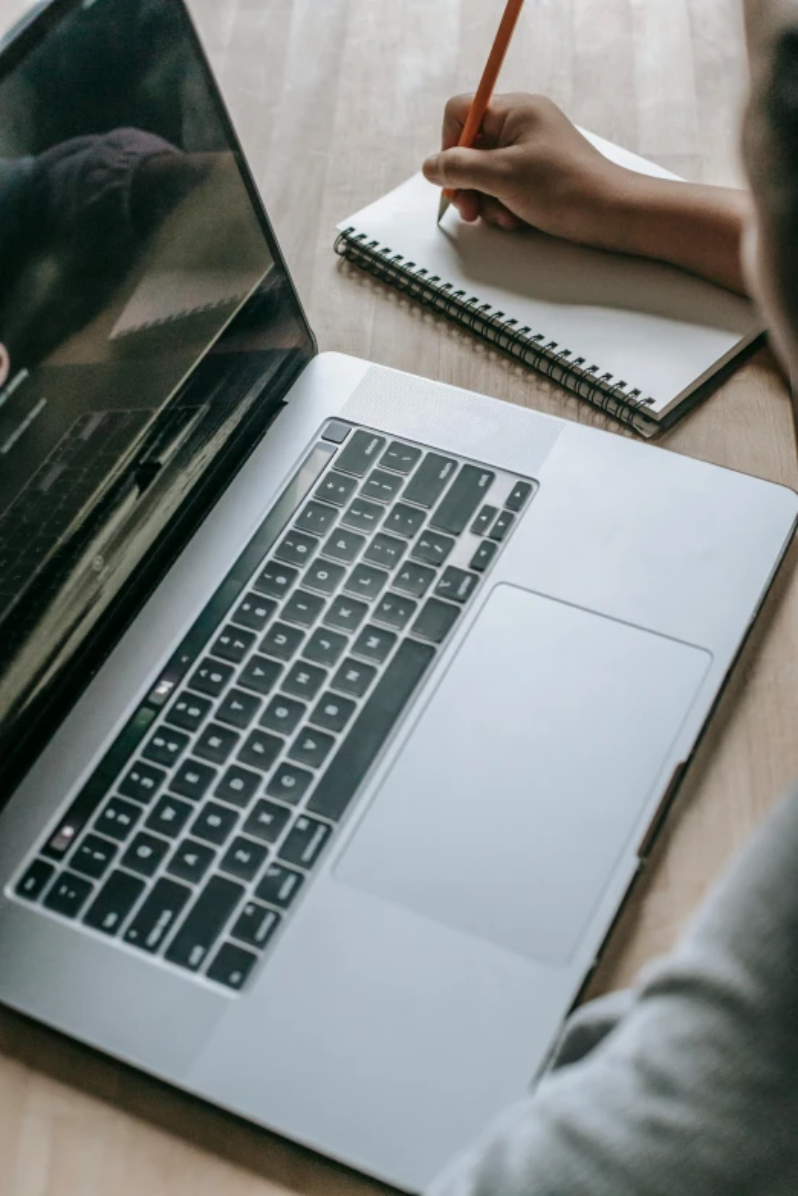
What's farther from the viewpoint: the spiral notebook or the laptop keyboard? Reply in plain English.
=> The spiral notebook is the farther one.
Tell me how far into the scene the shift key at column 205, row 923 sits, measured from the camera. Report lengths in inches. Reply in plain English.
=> Roughly 26.1 inches from the viewpoint.
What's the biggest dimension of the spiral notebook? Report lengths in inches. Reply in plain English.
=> I make the spiral notebook about 7.7 inches.
